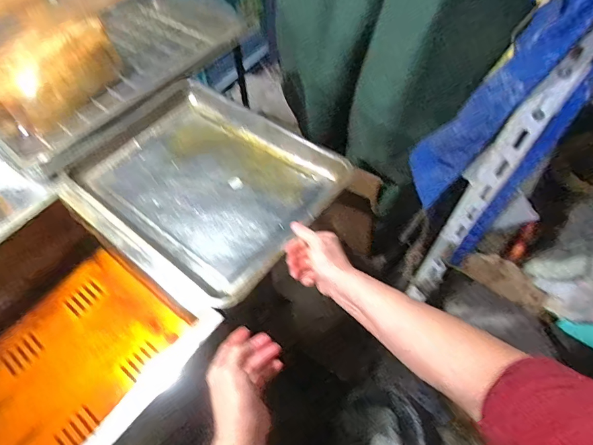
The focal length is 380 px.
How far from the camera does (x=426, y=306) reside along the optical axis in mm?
460

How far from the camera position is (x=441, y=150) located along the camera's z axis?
59.3cm

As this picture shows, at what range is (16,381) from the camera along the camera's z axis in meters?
0.632

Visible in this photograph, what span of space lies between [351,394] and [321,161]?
70.4 centimetres

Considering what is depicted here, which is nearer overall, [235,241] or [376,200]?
[235,241]

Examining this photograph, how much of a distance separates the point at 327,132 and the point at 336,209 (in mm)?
408

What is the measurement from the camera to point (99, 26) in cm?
78.5

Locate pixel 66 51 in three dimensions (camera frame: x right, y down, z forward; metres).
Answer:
(-0.467, -0.346, 0.750)

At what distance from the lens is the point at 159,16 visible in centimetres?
99.4

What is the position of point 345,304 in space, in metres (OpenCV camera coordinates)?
(0.060, 0.104, 0.486)

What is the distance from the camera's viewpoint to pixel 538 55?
38.4 centimetres

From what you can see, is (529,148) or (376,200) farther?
(376,200)

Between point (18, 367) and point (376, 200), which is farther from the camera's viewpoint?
point (376, 200)

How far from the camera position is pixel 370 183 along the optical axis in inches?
45.18

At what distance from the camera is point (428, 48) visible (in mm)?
756

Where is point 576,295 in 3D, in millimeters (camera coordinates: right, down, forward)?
(408, 106, 580)

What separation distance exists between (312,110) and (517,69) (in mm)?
749

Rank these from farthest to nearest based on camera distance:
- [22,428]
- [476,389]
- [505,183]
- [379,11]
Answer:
[379,11] → [22,428] → [505,183] → [476,389]

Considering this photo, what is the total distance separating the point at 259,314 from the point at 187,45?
2.483 feet

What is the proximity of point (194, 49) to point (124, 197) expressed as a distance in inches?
16.44

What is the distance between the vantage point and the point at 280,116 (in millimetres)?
2001

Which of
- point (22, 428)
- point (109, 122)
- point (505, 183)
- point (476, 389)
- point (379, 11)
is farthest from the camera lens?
point (379, 11)

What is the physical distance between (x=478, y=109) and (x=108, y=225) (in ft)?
1.859
